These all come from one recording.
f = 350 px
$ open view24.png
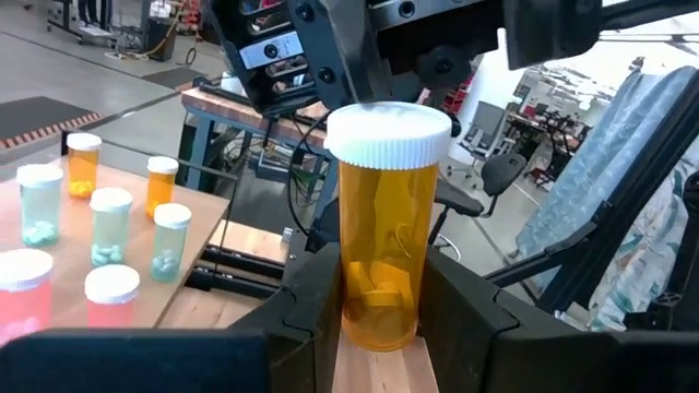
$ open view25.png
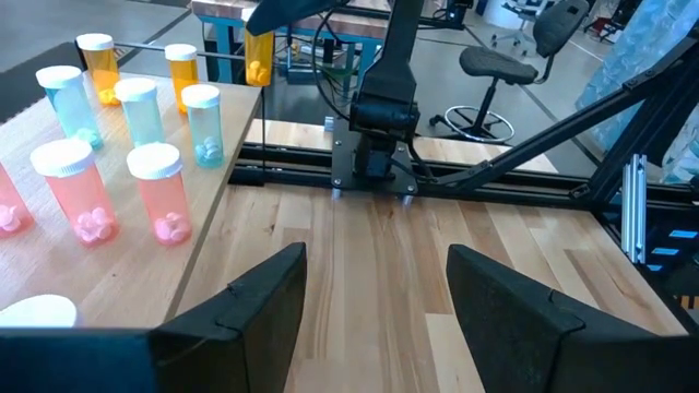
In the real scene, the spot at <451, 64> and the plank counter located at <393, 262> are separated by 3.56 m, point to point.
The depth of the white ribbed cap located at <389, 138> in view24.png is 0.07 m.
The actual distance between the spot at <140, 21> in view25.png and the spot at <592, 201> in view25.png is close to 4.29 m.
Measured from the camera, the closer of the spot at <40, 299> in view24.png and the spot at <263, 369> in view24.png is the spot at <263, 369> in view24.png.
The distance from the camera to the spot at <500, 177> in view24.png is 2.28 m.
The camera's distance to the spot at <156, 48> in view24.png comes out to 5.05 m.
